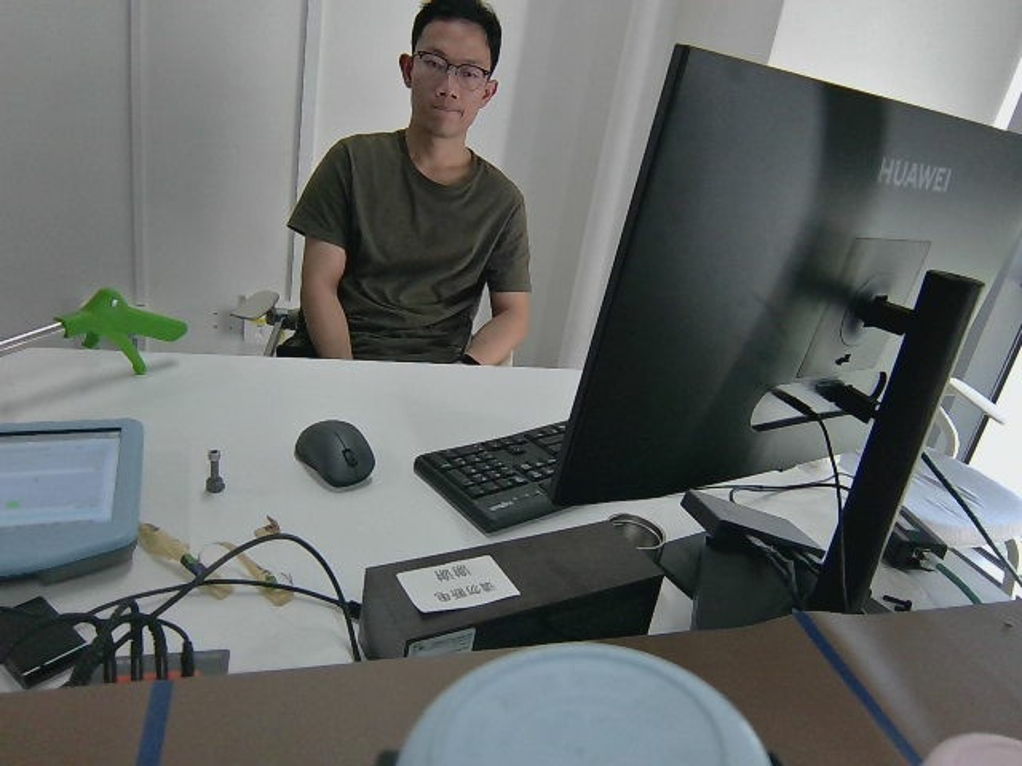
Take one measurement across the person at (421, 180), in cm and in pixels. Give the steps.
Physical size ≈ 42.5 cm
Edges: (312, 176), (515, 184)
Size in pixels = √((515 − 312)² + (184 − 176)²) = 203 px
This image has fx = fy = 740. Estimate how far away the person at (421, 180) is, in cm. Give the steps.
Distance from the camera = focal length × physical size ÷ size in pixels = 740 × 42.5 ÷ 203 = 154.9 cm
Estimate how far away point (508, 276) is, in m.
1.604
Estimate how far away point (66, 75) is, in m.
1.847
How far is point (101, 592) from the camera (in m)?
0.571
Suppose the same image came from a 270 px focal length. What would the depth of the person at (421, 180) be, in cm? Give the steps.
Distance from the camera = focal length × physical size ÷ size in pixels = 270 × 42.5 ÷ 203 = 56.5 cm
